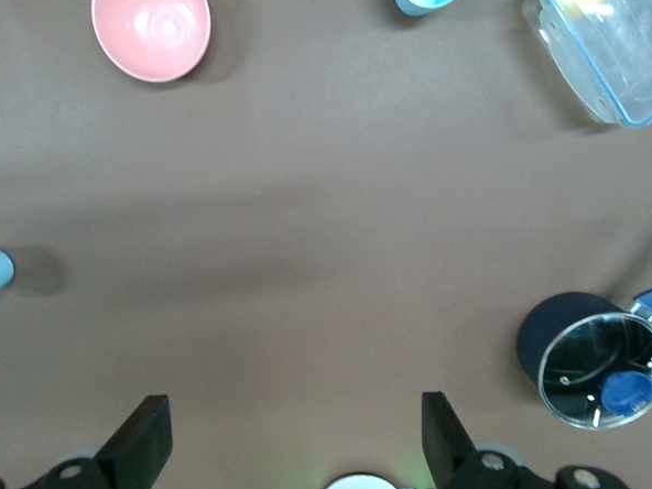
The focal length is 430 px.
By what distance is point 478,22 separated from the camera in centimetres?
52.2

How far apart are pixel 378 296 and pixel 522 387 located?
27.5cm

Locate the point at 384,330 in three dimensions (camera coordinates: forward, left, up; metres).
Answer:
(0.635, -0.088, -0.129)

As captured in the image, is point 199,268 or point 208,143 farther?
point 199,268

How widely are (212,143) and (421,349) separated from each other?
0.423 m

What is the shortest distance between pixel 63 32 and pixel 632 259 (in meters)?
0.823

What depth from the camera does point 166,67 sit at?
51.7cm

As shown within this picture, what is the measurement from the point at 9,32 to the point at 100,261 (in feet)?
1.020

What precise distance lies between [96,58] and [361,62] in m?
0.338

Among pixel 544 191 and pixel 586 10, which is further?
pixel 544 191

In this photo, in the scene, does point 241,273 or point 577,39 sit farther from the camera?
point 241,273

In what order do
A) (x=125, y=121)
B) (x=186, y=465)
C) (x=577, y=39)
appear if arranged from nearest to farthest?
(x=577, y=39) < (x=125, y=121) < (x=186, y=465)

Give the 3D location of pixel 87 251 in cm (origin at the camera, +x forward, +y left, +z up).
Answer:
(60.7, 34.2, -1.0)

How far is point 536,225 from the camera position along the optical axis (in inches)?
23.21

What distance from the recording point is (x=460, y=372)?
25.71 inches

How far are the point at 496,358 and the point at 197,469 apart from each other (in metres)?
0.519

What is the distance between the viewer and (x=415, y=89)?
54.3 cm

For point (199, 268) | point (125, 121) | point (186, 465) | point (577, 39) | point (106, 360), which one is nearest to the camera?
point (577, 39)

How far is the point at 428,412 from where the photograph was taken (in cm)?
13.7

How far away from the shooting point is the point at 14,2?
0.522 m

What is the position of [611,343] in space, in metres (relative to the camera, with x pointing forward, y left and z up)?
(0.588, -0.398, -0.137)

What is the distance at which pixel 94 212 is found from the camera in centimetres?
59.2

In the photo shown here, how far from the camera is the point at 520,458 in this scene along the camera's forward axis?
69.6 centimetres
